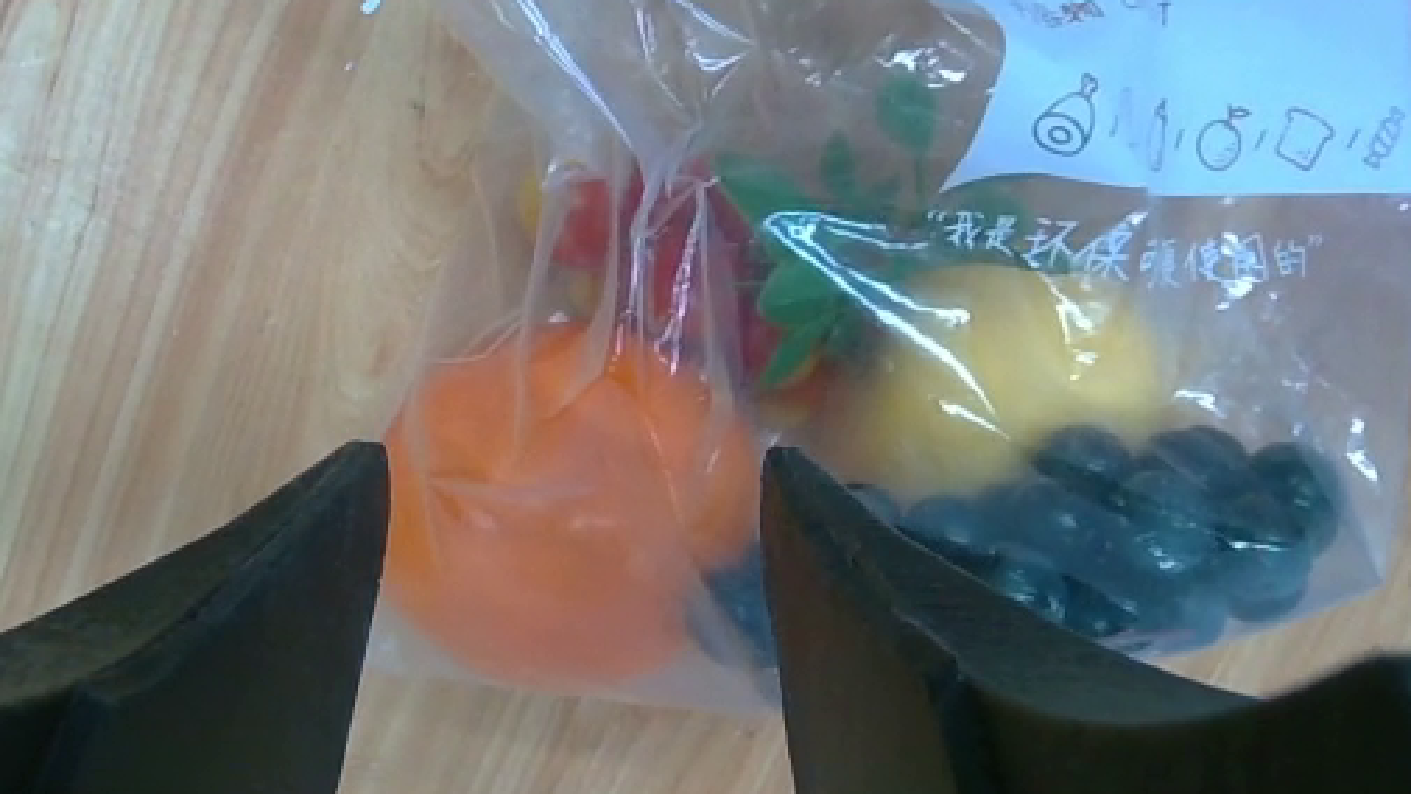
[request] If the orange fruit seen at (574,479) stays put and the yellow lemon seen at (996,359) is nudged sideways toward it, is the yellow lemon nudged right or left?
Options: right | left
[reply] left
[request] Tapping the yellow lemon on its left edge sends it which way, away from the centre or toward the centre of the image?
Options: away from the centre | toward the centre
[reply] away from the centre
